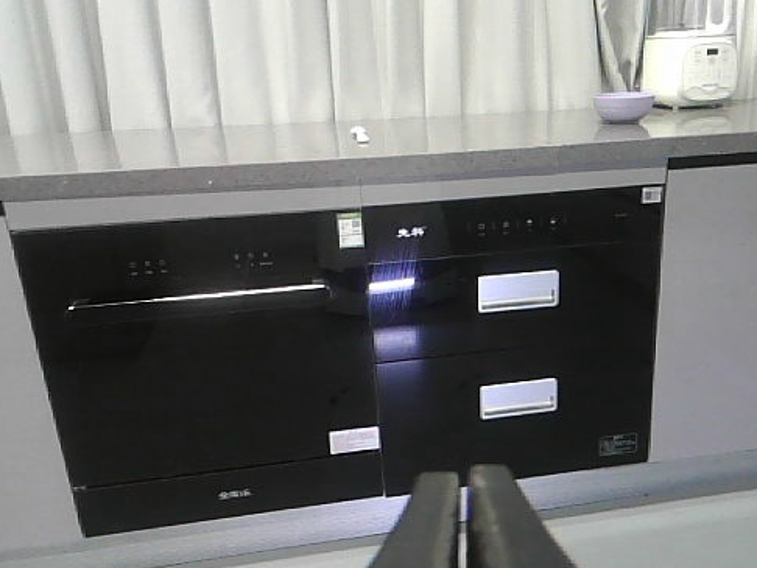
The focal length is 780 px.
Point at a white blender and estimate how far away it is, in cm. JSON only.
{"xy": [690, 47], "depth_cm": 184.5}
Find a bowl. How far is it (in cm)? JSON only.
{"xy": [616, 106], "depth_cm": 163.8}
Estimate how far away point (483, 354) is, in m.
1.57
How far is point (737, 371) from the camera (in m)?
1.70
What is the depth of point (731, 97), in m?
2.11
